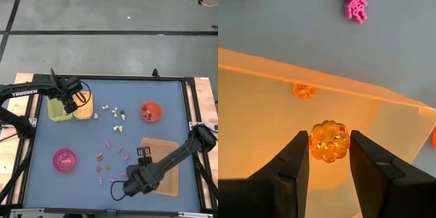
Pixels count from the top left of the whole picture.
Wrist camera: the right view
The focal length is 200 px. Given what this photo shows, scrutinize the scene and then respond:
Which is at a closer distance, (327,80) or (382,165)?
(382,165)

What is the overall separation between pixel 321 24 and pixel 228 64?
101mm

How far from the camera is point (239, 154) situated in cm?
20.5

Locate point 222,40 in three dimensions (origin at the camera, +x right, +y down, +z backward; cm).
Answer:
(-8.4, -5.5, -15.1)

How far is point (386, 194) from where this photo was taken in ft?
0.223

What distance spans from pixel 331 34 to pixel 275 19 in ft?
0.174

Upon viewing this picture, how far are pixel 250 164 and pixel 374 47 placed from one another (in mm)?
186

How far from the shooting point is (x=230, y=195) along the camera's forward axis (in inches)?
1.34

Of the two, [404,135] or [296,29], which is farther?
[404,135]

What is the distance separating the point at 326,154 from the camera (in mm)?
101

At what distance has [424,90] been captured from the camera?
27.2 cm

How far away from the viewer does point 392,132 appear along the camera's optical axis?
237mm

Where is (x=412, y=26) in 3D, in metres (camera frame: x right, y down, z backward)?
(0.091, -0.088, -0.217)

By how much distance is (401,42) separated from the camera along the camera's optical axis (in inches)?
8.68

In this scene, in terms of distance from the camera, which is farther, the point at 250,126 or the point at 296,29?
the point at 250,126

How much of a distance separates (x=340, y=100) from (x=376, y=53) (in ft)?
0.207

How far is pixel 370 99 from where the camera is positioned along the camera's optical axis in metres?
0.242

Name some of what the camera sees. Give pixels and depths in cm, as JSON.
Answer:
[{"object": "orange pumpkin", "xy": [329, 140], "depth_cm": 10.0}]
